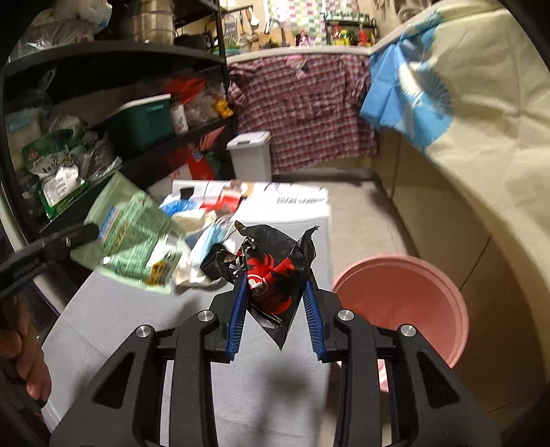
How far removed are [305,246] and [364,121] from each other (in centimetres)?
110.8

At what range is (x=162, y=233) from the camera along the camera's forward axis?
0.22 m

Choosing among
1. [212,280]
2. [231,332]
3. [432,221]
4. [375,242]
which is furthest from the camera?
[375,242]

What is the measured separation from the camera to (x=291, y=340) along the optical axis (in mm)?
212

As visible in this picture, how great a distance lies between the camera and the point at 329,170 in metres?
1.25

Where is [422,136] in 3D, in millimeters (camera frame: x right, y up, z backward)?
(351, 212, -378)

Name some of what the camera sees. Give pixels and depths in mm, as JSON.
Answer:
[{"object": "pink bin", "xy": [406, 296], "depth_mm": 355}]

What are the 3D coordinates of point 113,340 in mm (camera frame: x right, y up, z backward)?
(-238, -169, -208)

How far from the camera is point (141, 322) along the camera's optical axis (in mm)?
242

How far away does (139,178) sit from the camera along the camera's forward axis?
0.65m

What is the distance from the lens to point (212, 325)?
73mm

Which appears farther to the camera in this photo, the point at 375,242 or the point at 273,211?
the point at 375,242

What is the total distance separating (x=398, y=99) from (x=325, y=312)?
75.6cm

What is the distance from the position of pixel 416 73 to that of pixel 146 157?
0.81 m

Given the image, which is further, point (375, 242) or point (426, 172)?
point (375, 242)

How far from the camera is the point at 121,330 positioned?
8.82 inches

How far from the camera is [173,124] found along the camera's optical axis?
0.66 metres

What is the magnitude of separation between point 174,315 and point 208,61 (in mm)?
1115
